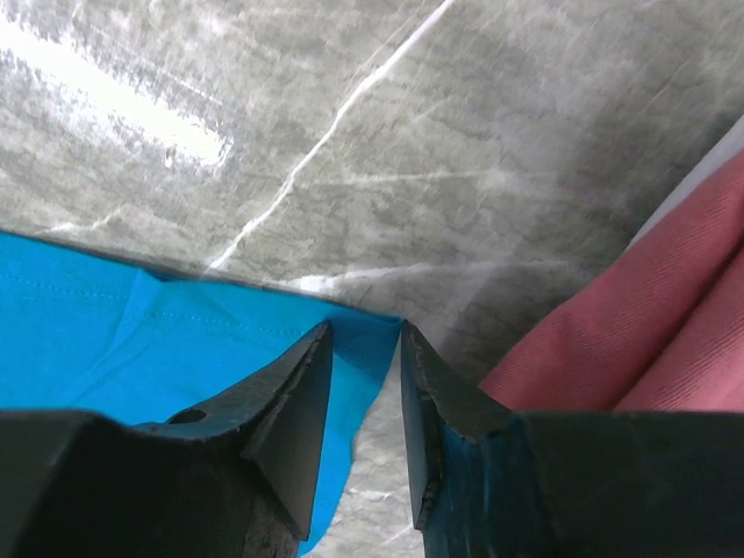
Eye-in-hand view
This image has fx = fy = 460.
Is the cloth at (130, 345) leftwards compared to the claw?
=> Yes
